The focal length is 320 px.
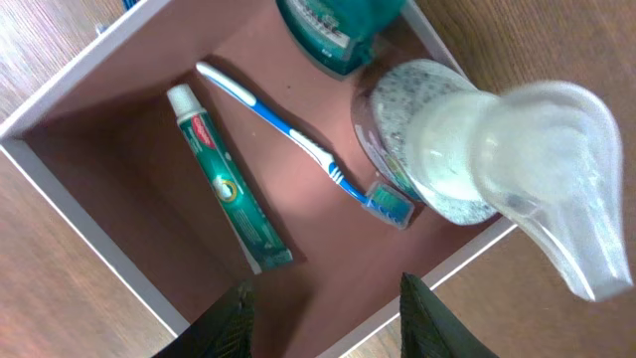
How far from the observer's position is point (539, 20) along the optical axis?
23.5cm

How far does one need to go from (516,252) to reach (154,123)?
0.974 feet

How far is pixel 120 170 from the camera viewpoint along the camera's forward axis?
22.6cm

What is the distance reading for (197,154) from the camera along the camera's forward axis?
0.225 meters

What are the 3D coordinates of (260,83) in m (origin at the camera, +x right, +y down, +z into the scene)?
(-0.040, -0.069, 0.235)

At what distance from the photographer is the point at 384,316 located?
6.65 inches

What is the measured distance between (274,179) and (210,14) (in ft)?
0.383

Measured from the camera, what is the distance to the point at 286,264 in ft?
0.826

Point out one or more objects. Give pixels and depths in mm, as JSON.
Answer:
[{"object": "green toothpaste tube", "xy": [228, 187], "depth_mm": 228}, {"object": "blue toothbrush", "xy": [285, 128], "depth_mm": 234}, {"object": "white pump bottle", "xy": [448, 149], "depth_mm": 113}, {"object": "teal mouthwash bottle", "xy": [328, 24], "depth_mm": 139}]

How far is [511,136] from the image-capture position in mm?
80

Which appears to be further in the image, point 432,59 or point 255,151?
point 255,151

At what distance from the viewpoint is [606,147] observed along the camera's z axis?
0.077m

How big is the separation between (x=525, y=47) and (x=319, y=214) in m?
0.198

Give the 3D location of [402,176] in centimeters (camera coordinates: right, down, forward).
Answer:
(4.2, -0.1, 15.3)

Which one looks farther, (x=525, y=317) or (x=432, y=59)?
(x=525, y=317)

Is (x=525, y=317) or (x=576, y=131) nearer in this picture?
(x=576, y=131)

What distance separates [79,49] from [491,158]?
27.9cm

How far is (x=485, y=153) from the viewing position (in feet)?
0.274
